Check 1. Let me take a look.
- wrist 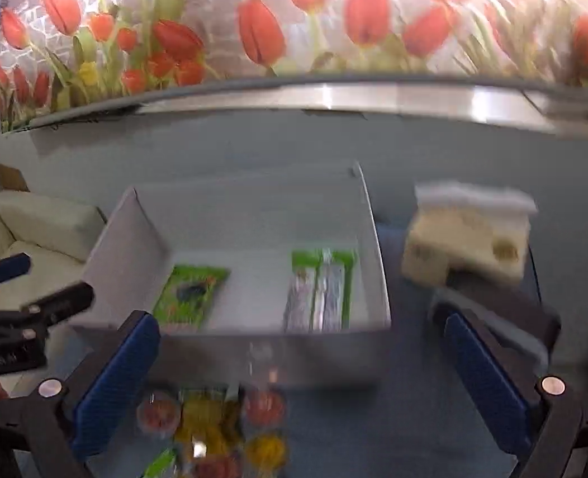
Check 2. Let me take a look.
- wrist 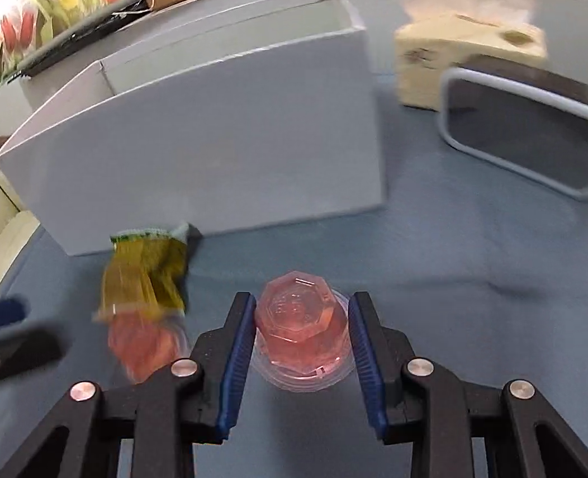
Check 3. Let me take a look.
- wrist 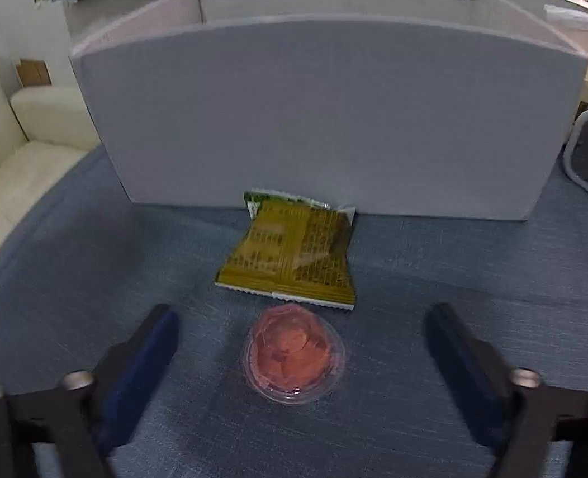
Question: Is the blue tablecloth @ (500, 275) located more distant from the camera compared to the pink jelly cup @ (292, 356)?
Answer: yes

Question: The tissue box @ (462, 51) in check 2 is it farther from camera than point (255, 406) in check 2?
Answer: yes

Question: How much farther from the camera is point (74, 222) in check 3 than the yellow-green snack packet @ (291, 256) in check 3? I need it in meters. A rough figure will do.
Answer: 0.06 metres

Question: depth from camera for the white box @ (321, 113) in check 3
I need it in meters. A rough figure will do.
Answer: 0.16 metres

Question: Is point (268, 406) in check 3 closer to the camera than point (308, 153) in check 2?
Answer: yes

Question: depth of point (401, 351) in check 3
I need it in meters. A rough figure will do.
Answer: 0.15 metres

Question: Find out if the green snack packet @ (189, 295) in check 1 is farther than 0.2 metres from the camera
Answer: yes

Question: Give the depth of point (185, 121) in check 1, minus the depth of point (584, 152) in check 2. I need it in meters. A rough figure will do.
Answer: 0.40 metres

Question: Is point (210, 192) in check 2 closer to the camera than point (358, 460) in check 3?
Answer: no

